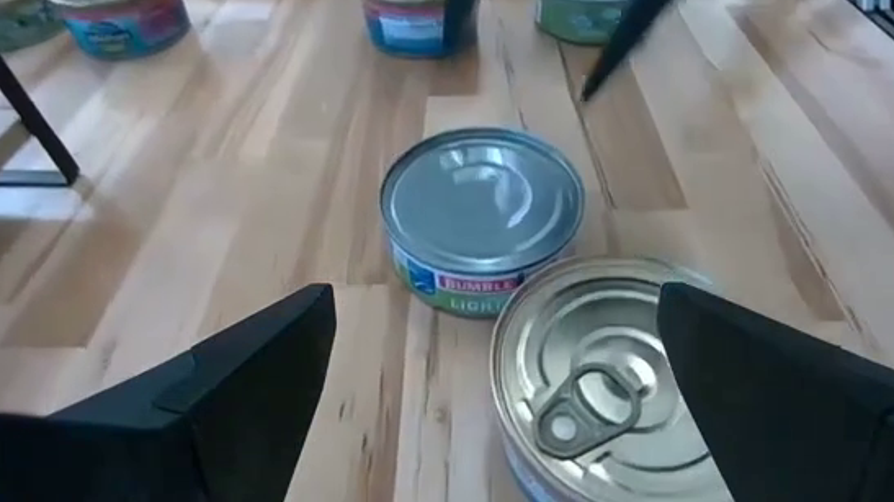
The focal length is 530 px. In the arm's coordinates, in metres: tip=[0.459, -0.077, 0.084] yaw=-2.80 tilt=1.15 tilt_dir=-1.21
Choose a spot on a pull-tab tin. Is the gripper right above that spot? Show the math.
Pull-tab tin: at (608, 393)
Spot straight below the gripper: (500, 424)
Gap right in the picture ≈ 0.032 m
Gap up in the picture ≈ 0.009 m
Picture right, in the arm's axes = (cos(yaw), sin(yaw)) = (cos(-2.80), sin(-2.80)) = (-0.942, -0.335)
Picture up, in the arm's axes = (-sin(yaw), cos(yaw)) = (0.335, -0.942)
Move = gap right * picture right + gap up * picture up = 0.032 * (-0.942, -0.335) + 0.009 * (0.335, -0.942) = (-0.027, -0.019) m
Goal = tip + move = (0.459, -0.077) + (-0.027, -0.019) = (0.432, -0.096) m
Distance to move = sqrt((-0.027)^2 + (-0.019)^2) = 0.033 m
Lined up (within 0.02 m)? 0.033 >= 0.02, so no
